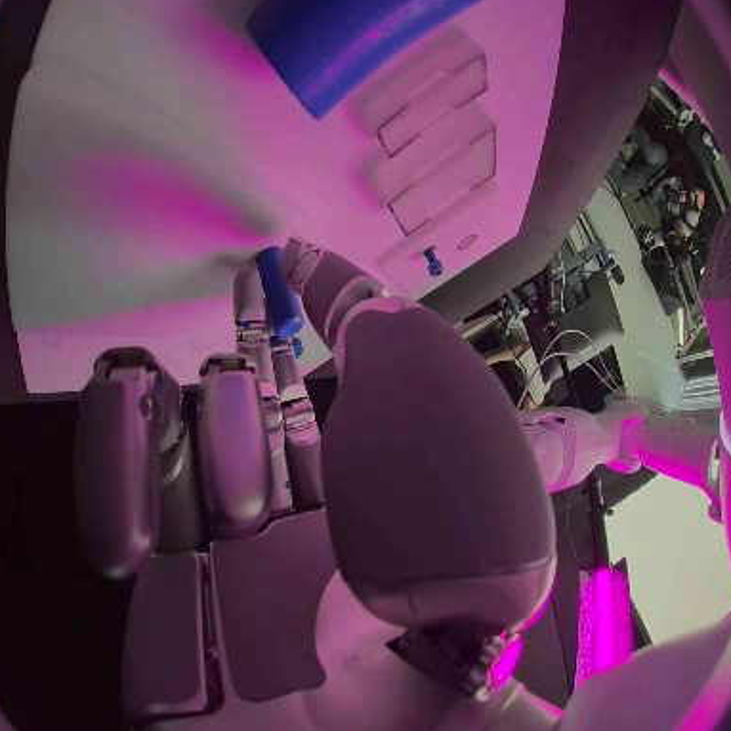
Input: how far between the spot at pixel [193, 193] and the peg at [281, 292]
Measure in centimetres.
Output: Approx. 5.6cm
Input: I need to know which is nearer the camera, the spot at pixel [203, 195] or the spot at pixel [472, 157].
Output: The spot at pixel [203, 195]
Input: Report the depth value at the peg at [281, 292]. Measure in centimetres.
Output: Approx. 11.9cm
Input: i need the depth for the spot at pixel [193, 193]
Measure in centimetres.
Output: Approx. 8.3cm
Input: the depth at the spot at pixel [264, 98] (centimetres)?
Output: Approx. 6.7cm
